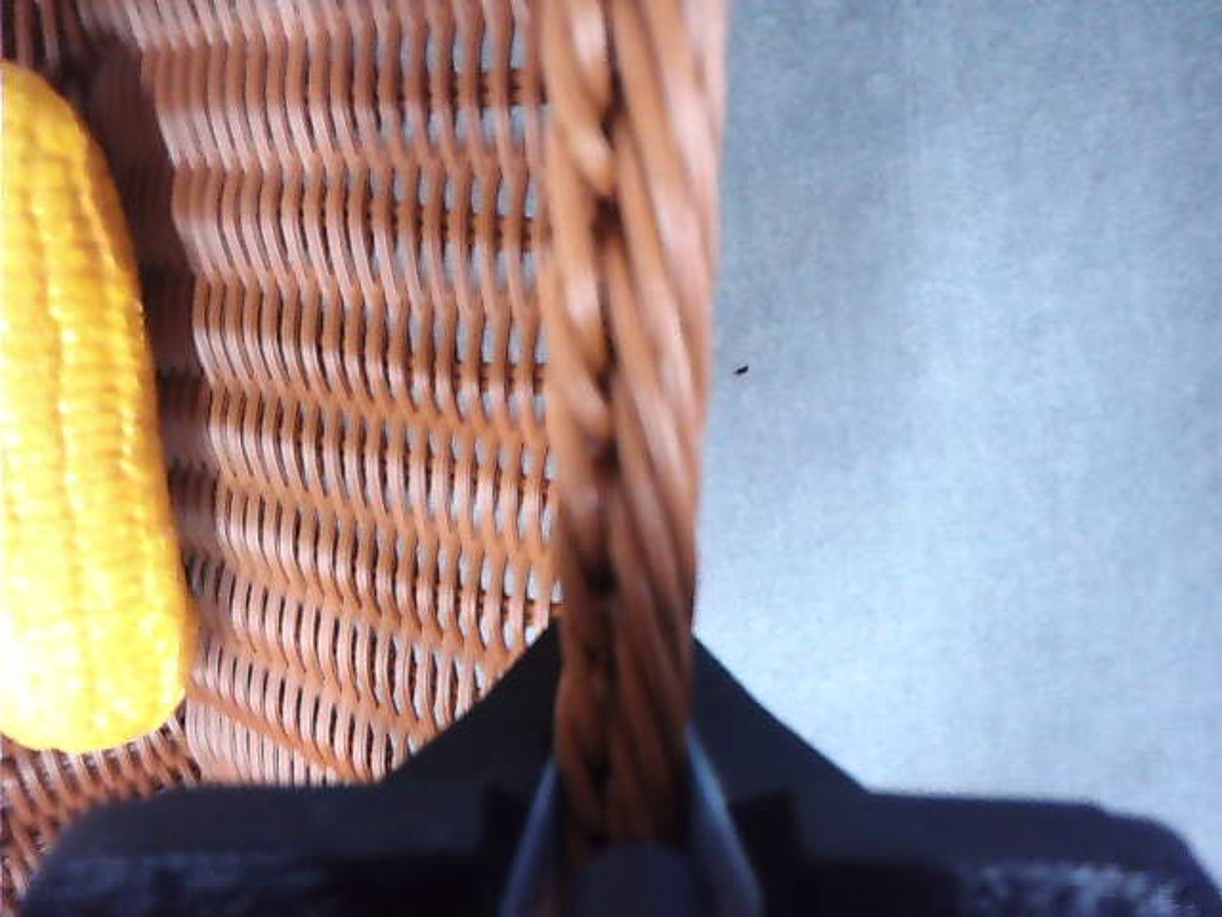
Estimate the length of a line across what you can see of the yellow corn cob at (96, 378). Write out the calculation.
Actual size ≈ 13.5 cm
Edge pixels: (96, 146), (96, 749)
Size in pixels = 749 − 146 = 603 px
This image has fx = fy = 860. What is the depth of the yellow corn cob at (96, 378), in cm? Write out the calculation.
Distance from the camera = focal length × actual size ÷ size in pixels = 860 × 13.5 ÷ 603 = 19.3 cm
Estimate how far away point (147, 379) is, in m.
0.20
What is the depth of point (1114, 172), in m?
0.28
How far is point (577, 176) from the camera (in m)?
0.08
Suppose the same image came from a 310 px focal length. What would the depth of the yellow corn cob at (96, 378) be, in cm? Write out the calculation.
Distance from the camera = focal length × actual size ÷ size in pixels = 310 × 13.5 ÷ 603 = 6.9 cm
